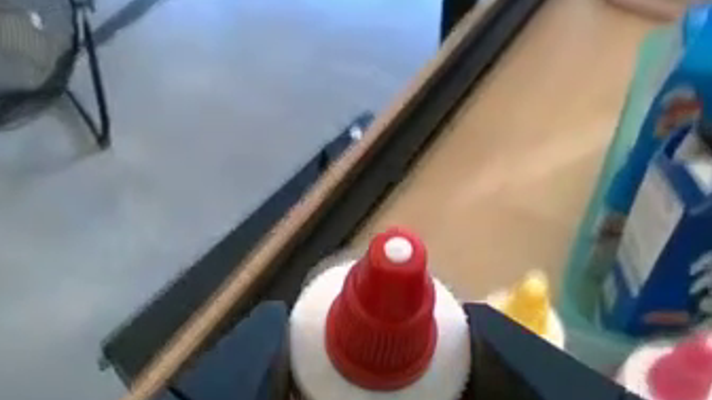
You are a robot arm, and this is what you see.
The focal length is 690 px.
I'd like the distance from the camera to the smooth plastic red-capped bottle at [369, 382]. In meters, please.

Roughly 0.094 m from the viewpoint.

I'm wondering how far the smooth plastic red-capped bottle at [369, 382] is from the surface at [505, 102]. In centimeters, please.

Roughly 33.2 cm in a straight line.

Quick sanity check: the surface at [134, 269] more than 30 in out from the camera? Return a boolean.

True

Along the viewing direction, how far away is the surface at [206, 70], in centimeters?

169.4 cm, roughly.

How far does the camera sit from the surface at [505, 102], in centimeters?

Somewhere near 40.5 cm.

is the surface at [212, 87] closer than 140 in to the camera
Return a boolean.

True

